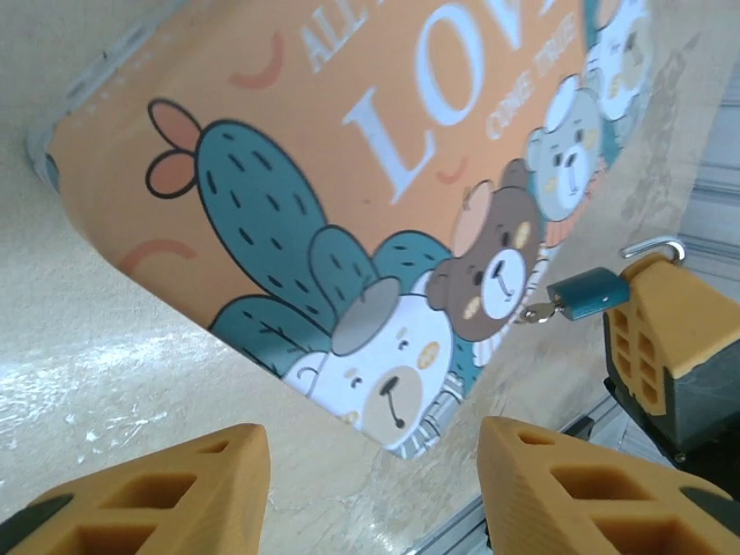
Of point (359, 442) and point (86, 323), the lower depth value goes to point (86, 323).
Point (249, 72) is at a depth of 7.0 centimeters.
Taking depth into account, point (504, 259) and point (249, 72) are 9.8 centimeters apart.
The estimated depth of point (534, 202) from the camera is 14.4 centimeters.
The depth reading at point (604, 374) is 52.8 centimeters.
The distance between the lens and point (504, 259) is 14.2 centimeters.
